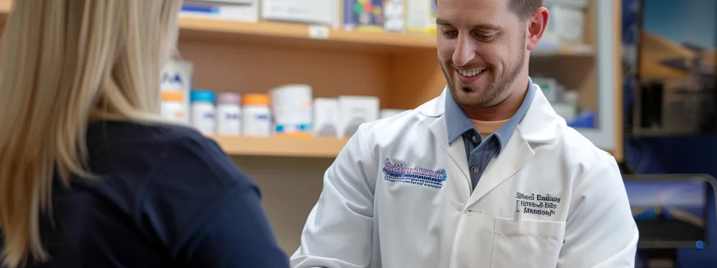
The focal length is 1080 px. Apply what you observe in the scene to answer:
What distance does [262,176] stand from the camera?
12.3 feet

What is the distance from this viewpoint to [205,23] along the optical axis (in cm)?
327

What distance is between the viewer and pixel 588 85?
12.9 ft

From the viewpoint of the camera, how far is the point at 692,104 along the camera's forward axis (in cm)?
403

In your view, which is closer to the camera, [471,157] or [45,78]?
[45,78]

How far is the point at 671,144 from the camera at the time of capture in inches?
174

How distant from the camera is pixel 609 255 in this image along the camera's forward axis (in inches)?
71.3

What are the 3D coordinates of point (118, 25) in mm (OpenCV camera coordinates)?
(-258, -118, 1174)

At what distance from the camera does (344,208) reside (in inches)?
76.6

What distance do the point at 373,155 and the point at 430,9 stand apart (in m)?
1.68

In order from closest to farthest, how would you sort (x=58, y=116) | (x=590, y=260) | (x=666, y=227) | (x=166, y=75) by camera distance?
(x=58, y=116), (x=590, y=260), (x=166, y=75), (x=666, y=227)

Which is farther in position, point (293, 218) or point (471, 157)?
point (293, 218)

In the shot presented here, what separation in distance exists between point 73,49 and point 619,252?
3.36ft

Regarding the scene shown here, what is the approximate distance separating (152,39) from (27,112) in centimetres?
15

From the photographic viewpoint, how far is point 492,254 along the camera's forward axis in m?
1.85

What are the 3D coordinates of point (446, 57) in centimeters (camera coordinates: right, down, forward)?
(16, -14, 189)

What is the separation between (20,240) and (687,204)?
3.08 meters

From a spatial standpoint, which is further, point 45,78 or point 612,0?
point 612,0

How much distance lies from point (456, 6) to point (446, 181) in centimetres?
31

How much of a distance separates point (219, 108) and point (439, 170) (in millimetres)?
1548

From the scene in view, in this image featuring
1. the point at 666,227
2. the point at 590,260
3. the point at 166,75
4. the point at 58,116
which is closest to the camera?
the point at 58,116

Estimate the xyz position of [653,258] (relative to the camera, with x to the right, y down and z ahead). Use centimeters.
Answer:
(107, 45, 389)

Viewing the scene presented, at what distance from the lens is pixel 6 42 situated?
1.22 m
